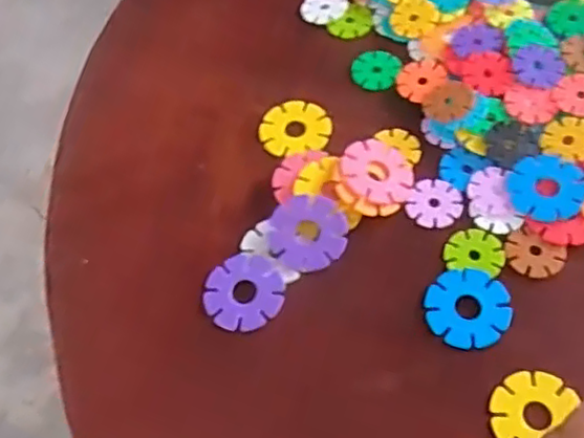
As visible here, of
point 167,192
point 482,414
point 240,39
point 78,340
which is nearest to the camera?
point 482,414

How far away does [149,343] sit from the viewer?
364 mm

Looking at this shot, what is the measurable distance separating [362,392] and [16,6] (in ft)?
3.610

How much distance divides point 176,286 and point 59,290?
6.6 centimetres

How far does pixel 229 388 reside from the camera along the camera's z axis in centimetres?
34.6

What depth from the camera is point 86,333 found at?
1.209 feet

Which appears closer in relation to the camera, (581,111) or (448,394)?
(448,394)

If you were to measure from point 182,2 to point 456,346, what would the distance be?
0.305 meters

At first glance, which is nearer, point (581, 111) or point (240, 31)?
point (581, 111)

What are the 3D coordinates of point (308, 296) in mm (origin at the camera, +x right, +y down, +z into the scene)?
(9, 42, 370)

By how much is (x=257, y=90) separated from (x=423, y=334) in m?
0.195

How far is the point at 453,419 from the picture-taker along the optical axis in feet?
1.089

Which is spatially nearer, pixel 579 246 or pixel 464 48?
pixel 579 246

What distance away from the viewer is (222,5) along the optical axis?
0.487 m

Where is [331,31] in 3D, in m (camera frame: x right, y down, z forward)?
(0.027, -0.128, 0.469)

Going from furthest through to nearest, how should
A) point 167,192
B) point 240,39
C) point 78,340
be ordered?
point 240,39 > point 167,192 > point 78,340

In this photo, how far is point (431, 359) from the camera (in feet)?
1.141

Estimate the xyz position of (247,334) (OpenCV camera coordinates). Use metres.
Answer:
(-0.023, 0.061, 0.363)

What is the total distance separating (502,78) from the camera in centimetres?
42.0

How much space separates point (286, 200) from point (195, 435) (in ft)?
0.445

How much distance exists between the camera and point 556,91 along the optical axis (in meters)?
0.409

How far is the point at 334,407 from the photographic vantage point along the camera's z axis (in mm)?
342

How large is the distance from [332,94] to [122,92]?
0.137 meters
